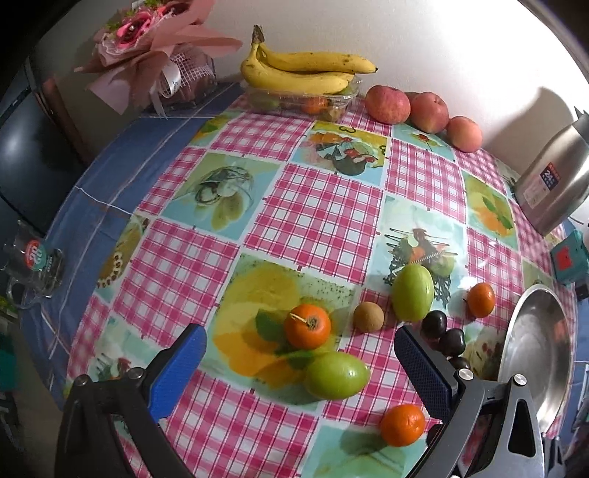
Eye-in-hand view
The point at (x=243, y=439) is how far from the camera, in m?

about 0.142 m

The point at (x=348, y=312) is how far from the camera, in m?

about 0.193 m

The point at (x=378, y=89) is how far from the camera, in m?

about 0.269 m

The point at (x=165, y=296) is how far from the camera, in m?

about 0.195 m

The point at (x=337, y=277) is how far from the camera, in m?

about 0.206 m

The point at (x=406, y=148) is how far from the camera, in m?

about 0.284 m

